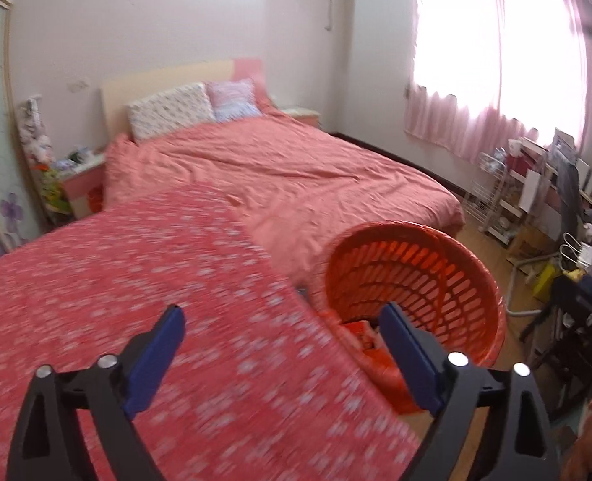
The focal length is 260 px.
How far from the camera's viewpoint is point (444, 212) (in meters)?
0.982

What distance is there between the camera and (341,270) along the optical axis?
0.388 metres

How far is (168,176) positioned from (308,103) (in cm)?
209.9

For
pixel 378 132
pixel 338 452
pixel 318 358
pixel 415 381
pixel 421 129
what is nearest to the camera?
pixel 415 381

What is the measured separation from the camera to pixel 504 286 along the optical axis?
1.165 m

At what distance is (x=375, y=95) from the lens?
239.4cm

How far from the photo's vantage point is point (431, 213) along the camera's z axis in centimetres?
92.4

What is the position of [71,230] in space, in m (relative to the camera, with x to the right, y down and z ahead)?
(-0.404, -0.018, 0.336)

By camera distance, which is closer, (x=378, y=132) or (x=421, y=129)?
(x=421, y=129)

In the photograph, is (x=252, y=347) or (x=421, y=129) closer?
(x=252, y=347)

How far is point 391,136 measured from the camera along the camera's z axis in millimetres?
2467

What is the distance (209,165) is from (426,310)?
1129 mm

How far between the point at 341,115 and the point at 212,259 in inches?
120.34

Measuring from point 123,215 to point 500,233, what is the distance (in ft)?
7.000

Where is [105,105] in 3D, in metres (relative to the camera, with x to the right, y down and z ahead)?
(-1.452, -1.052, 1.383)

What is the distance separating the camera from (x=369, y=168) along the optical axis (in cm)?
117.4

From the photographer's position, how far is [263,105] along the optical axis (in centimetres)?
213.3
